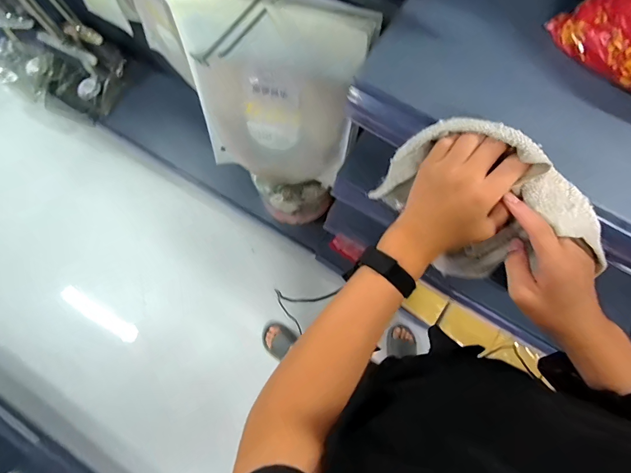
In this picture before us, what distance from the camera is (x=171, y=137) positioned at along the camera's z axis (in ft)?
4.663

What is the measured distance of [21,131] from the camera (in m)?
1.794

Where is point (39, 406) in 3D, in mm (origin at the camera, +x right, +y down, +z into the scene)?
(-1048, 644, 1344)

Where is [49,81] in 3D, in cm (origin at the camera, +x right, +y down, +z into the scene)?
(-118.2, -68.7, 147.2)

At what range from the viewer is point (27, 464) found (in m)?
1.244

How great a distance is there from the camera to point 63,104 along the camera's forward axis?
1.524 metres

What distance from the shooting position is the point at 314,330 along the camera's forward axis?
1.220ft

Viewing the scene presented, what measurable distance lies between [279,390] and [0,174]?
2.142 metres

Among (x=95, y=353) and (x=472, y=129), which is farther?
(x=95, y=353)

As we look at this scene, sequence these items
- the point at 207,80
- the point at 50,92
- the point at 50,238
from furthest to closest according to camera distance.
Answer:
the point at 50,238 > the point at 50,92 > the point at 207,80

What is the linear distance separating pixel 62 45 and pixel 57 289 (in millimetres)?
1070

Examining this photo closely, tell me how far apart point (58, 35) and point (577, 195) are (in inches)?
66.48

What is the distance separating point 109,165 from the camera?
6.409ft

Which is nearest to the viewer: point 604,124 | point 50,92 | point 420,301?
point 604,124

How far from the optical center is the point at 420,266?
15.16 inches

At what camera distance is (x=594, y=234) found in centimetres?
35.5

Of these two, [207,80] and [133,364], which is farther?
[133,364]

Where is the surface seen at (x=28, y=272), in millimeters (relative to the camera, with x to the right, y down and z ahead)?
(-1354, 168, 1624)

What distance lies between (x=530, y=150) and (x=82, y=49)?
1.648 metres

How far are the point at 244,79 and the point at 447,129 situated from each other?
1.840 feet

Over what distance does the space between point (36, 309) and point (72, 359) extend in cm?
30.3

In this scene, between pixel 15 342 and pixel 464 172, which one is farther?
pixel 15 342

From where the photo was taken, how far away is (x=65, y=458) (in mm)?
1300
